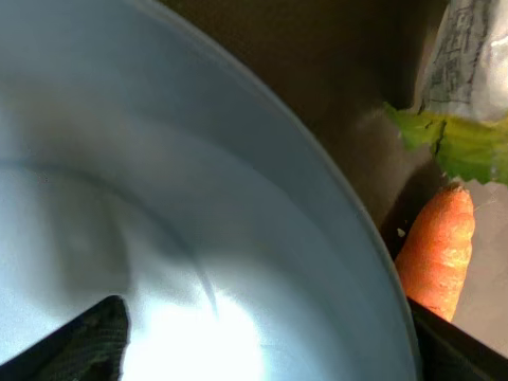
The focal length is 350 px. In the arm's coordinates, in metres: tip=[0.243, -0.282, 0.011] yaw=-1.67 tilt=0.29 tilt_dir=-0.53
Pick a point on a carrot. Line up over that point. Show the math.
Carrot: pixel (433, 258)
Spot straight below the gripper: (248, 294)
Gap right in the image ≈ 0.054 m
Gap up in the image ≈ 0.013 m
Image right, in the arm's axes = (cos(yaw), sin(yaw)) = (cos(-1.67), sin(-1.67)) = (-0.099, -0.995)
Image up, in the arm's axes = (-sin(yaw), cos(yaw)) = (0.995, -0.099)
Move = gap right · image right + gap up · image up = 0.054 · (-0.099, -0.995) + 0.013 · (0.995, -0.099) = (0.008, -0.055) m
New position = tip + move = (0.243, -0.282) + (0.008, -0.055) = (0.251, -0.337) m
Length of the move = √(0.008² + (-0.055)²) = 0.056 m
Already lined up (within 0.02 m)? 0.056 ≥ 0.02, so no
